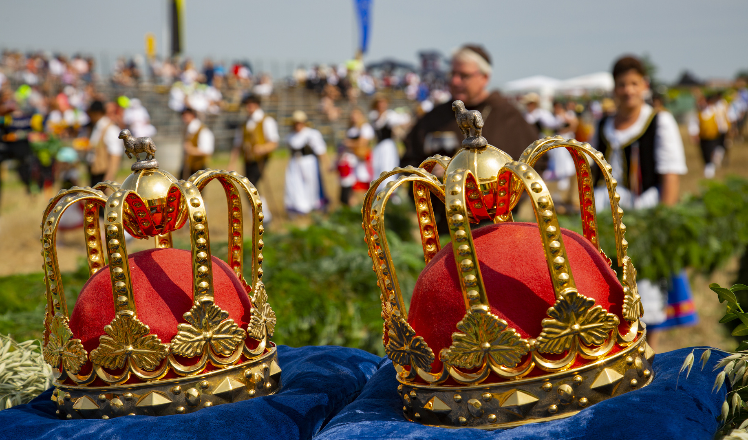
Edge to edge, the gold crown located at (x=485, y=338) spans 20 centimetres.
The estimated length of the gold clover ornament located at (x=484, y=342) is 7 centimetres.
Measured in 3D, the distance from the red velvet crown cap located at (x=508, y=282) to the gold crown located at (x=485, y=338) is 5 centimetres.
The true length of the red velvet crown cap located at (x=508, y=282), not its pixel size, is 15 centimetres.
